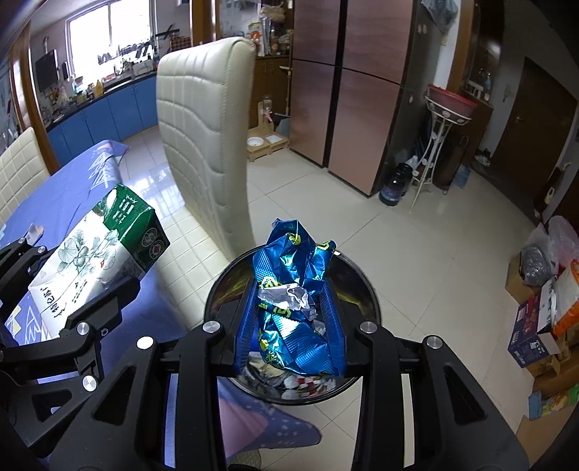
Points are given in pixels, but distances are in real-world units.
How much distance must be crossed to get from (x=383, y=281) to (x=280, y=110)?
1636mm

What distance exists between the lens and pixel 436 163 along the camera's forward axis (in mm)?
1469

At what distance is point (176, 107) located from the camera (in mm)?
374

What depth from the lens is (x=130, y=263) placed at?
101 mm

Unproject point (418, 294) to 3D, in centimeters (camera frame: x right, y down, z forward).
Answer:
(68.1, 32.4, 99.9)

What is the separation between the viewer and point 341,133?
1326 millimetres

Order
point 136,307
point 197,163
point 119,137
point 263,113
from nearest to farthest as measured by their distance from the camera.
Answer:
point 136,307, point 197,163, point 263,113, point 119,137

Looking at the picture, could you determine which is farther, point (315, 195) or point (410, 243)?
point (315, 195)

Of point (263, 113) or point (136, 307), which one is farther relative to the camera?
point (263, 113)

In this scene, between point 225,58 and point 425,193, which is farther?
point 425,193

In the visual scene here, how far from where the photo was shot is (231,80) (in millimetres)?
212

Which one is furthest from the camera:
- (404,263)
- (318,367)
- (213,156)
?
(404,263)

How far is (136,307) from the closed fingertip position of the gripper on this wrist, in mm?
167

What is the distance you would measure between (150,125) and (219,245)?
289.5cm

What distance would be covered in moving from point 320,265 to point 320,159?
1619mm

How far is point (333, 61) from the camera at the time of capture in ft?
3.367

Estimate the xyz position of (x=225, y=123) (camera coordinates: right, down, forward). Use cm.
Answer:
(-7.9, -13.6, 24.8)

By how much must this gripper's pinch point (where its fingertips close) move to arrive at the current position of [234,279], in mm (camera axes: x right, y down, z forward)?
(-77, 28, 173)

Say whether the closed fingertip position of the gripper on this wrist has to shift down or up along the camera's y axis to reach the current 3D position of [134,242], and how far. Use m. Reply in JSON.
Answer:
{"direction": "up", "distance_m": 0.031}

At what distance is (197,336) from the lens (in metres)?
0.070

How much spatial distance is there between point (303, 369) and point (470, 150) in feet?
9.639

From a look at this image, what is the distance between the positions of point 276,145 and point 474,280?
1812mm

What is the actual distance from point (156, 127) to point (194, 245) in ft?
9.118

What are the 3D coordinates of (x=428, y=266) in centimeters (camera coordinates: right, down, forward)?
(82.0, 19.4, 111.6)

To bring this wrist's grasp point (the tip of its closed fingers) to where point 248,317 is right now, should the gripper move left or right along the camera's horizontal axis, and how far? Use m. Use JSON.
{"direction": "left", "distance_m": 0.018}

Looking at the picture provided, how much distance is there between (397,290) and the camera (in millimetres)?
1021

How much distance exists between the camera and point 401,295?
1001 millimetres
